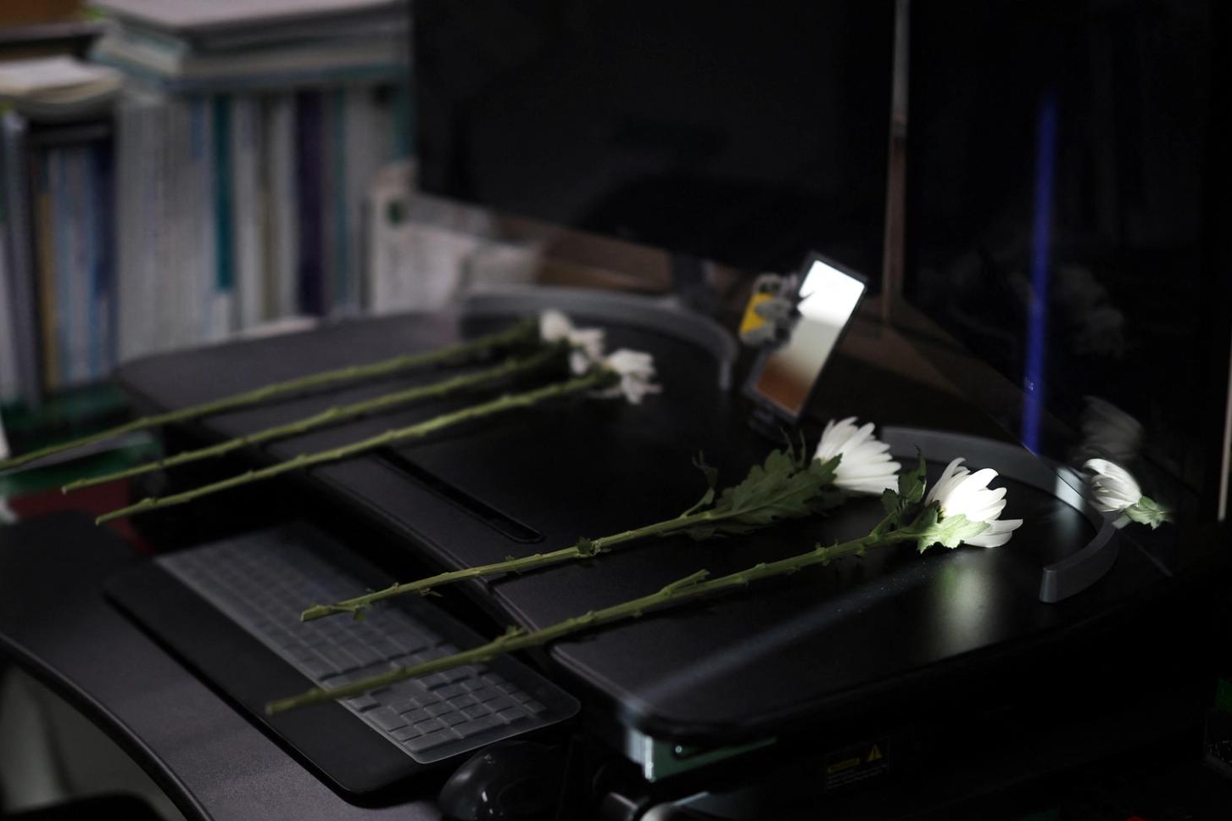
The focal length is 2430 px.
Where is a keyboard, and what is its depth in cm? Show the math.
Pixel: (365, 645)
Edges: (180, 550), (534, 729)
Apparent span = √((534 − 180)² + (729 − 550)²) = 397 px
True span ≈ 33.3 cm
Depth = focal length × true span / apparent span = 2430 × 33.3 / 397 = 203.8 cm
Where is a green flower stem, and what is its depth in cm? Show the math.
Pixel: (603, 619)
Edges: (270, 712), (915, 531)
Apparent span = √((915 − 270)² + (712 − 531)²) = 670 px
True span ≈ 50.0 cm
Depth = focal length × true span / apparent span = 2430 × 50.0 / 670 = 181.3 cm
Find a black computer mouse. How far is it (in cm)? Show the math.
Pixel: (502, 786)
Edges: (440, 809), (562, 763)
Apparent span = √((562 − 440)² + (809 − 763)²) = 130 px
True span ≈ 9.5 cm
Depth = focal length × true span / apparent span = 2430 × 9.5 / 130 = 177.6 cm
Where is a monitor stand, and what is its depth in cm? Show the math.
Pixel: (1033, 476)
Edges: (886, 427), (1112, 565)
Apparent span = √((1112 − 886)² + (565 − 427)²) = 265 px
True span ≈ 21.9 cm
Depth = focal length × true span / apparent span = 2430 × 21.9 / 265 = 200.8 cm
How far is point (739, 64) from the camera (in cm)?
221.7
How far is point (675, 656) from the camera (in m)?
1.76
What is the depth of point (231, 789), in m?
1.83
